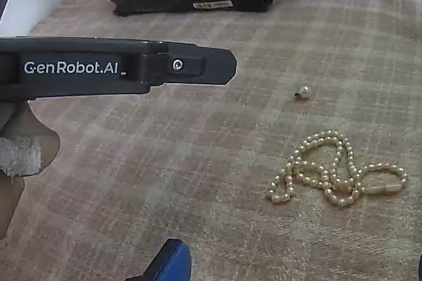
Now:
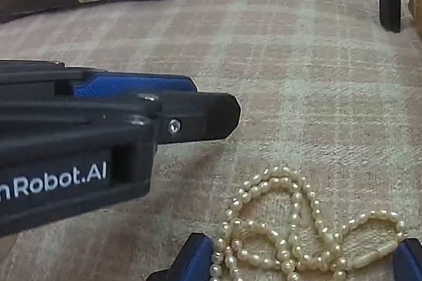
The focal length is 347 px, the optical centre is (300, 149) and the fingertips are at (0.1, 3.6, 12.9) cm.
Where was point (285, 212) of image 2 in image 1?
[330, 157]
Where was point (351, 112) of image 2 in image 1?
[386, 103]
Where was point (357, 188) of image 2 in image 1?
[381, 149]
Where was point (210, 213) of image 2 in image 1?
[284, 152]
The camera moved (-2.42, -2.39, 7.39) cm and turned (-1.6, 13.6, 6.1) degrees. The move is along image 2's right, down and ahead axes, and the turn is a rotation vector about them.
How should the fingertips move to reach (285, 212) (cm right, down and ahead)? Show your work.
Match in image 1: (330, 157)
Lens distortion: small
Without the rotation = (330, 157) rotated by (1.6, -13.6, -6.1) degrees = (247, 148)
Parallax in y = 148 - 212 = -64 px
Pixels from centre = 148 - 149 = -1 px
Depth = (focal length × move down - pixels from centre × move ahead) / parallax = (347 × (-2.39) - (-1) × 7.39) / (-64) = (-829.33 - (-7.39)) / (-64) = -821.94 / (-64) = 12.8 cm
Right of the camera = (x - centre x) × depth / focal length = (285 - 300) × 12.8 / 347 = -0.6 cm
Down from the camera = (y - centre y) × depth / focal length = (212 - 149) × 12.8 / 347 = 2.3 cm
From the fingertips = (right, down, depth) - fingertips = (-0.6, 2.3, 12.8) - (0.1, 3.6, 12.9) = (-0.7, -1.3, -0.1) cm
Would closing now pinch that exact spot? maybe
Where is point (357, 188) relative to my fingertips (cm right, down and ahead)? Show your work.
Match in image 1: (381, 149)
Lens distortion: small
Without the rotation = (381, 149) rotated by (1.6, -13.6, -6.1) degrees = (296, 135)
Parallax in x = 296 - 357 = -61 px
Pixels from centre = 296 - 300 = -4 px
Depth = (focal length × move right - pixels from centre × move ahead) / parallax = (347 × (-2.42) - (-4) × 7.39) / (-61) = (-839.74 - (-29.56)) / (-61) = -810.18 / (-61) = 13.3 cm
Right of the camera = (x - centre x) × depth / focal length = (357 - 300) × 13.3 / 347 = 2.2 cm
Down from the camera = (y - centre y) × depth / focal length = (188 - 149) × 13.3 / 347 = 1.5 cm
From the fingertips = (right, down, depth) - fingertips = (2.2, 1.5, 13.3) - (0.1, 3.6, 12.9) = (2.1, -2.1, 0.4) cm
Would closing now pinch that exact spot? no
